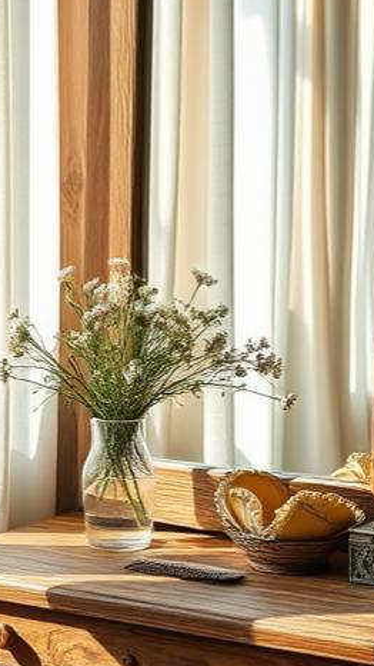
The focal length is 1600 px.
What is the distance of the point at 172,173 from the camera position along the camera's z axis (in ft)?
9.48

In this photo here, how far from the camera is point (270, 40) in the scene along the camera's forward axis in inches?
109

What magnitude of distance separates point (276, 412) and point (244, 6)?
0.70 m

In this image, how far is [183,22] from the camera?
2.87 meters

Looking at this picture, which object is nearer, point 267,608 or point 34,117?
point 267,608

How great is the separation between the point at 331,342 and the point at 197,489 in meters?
0.37

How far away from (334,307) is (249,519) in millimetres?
389

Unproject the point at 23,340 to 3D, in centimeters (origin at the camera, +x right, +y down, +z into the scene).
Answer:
(-28, 1, 272)

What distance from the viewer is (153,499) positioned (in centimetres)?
273

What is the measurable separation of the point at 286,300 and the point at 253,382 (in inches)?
6.1

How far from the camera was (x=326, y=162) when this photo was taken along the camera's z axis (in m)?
2.71

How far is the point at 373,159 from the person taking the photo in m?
2.66

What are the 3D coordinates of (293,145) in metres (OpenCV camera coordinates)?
(0.18, -0.32, 2.74)

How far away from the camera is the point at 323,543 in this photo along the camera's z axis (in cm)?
256

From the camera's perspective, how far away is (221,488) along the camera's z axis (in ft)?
8.73

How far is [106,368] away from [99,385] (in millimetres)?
32

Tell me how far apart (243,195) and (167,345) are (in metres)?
0.30

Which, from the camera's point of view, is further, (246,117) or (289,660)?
(246,117)

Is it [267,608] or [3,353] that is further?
[3,353]

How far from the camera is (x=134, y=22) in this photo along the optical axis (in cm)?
292

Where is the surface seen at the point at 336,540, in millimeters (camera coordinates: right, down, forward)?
(242, 337, 2583)
